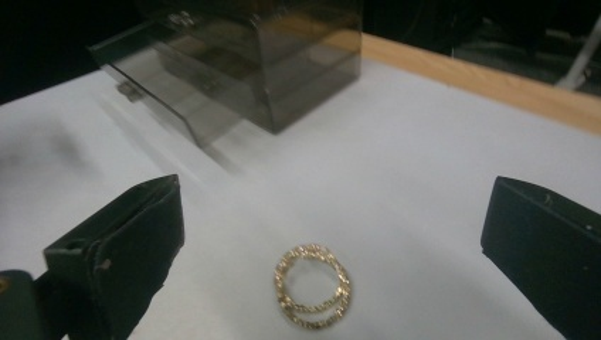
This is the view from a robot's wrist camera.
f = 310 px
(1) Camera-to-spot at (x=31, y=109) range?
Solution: Roughly 379 millimetres.
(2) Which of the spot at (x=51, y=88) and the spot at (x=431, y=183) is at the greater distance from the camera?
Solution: The spot at (x=51, y=88) is farther.
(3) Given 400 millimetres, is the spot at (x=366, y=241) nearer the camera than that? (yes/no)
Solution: Yes.
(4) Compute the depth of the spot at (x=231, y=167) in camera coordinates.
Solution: Close to 271 millimetres.
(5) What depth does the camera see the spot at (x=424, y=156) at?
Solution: Depth: 259 millimetres.
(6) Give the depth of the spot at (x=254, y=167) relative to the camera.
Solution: About 269 millimetres from the camera.
